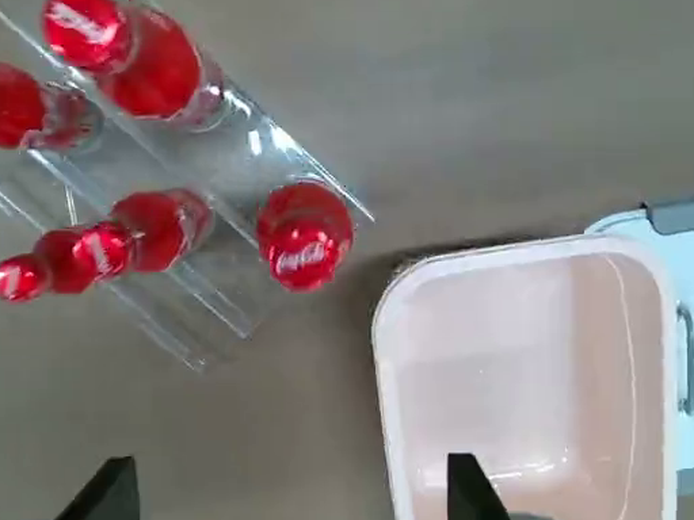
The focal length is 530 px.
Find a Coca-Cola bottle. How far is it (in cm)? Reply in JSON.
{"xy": [138, 54], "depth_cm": 21.1}
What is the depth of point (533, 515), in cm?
54.6
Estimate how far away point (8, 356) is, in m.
0.56
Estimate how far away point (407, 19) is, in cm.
48.9
